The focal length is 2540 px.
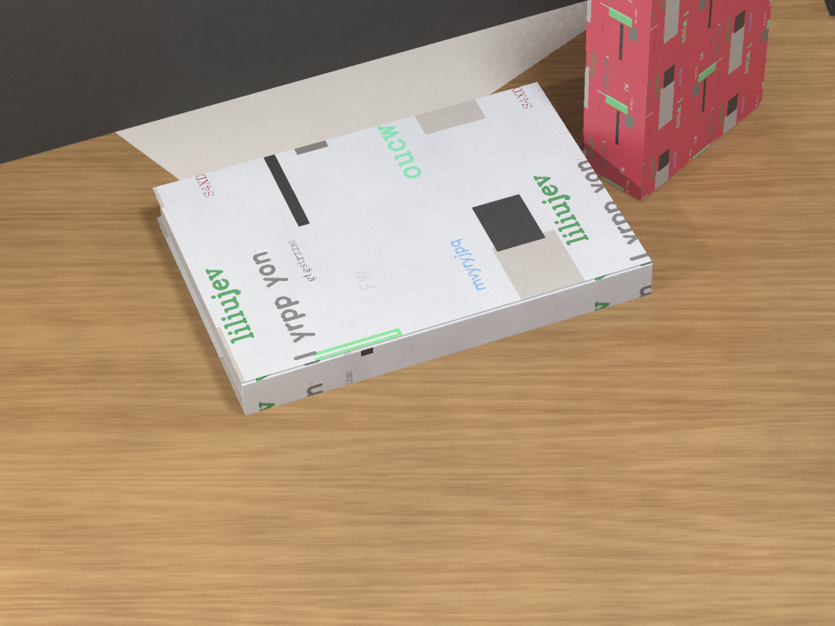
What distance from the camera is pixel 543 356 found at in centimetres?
111.4

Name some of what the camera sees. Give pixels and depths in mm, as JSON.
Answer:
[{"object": "book", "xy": [397, 245], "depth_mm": 1136}]

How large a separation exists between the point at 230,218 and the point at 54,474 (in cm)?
15.1

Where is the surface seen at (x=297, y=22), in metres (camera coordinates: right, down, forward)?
(-0.057, -0.140, 1.218)

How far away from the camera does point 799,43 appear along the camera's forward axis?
1.255 m

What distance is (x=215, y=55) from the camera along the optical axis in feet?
3.979

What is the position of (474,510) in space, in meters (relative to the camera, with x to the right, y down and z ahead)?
(0.024, 0.082, 1.055)

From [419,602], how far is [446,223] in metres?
0.200

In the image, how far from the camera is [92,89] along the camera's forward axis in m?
1.198

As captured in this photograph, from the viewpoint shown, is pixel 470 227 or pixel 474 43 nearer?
pixel 470 227

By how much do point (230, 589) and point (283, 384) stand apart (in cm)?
10.3

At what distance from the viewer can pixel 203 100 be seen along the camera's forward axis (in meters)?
1.229

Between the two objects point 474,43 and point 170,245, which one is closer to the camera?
point 170,245

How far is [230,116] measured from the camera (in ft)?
4.027

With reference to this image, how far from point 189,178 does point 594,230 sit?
189 mm

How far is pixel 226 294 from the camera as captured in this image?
3.665 ft

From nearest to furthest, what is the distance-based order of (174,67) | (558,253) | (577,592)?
(577,592), (558,253), (174,67)

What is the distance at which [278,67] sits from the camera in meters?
1.233
